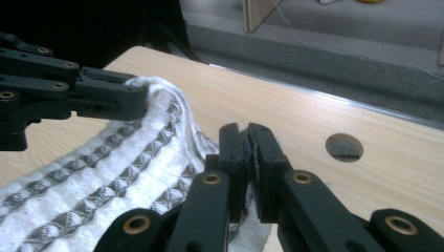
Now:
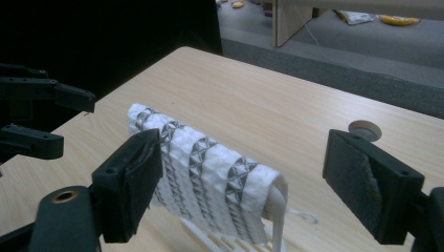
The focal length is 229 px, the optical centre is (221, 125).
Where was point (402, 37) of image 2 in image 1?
[374, 15]
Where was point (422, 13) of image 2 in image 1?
out of view
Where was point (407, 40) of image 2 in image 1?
[379, 18]
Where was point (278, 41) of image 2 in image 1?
[250, 25]
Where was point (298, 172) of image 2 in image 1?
hidden
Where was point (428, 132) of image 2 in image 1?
[415, 145]
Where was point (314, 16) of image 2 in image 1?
out of view
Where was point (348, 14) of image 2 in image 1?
out of view
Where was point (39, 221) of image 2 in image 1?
on the gripper
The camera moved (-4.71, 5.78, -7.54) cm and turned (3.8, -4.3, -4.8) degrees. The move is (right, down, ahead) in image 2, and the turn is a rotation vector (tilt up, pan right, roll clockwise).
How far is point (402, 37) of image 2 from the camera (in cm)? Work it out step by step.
Same point in image 1: (374, 15)
Lens distortion: small
With the camera's turn undone = (374, 15) rotated by (-3.8, 4.3, 4.8) degrees = (404, 42)
Parallax in y = 42 − 37 = 5 px, too small to triangulate
Estimated depth ≈ 158.7 cm
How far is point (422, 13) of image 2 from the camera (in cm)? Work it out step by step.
Same point in image 1: out of view, so can't triangulate
Estimated depth ≈ 111.8 cm
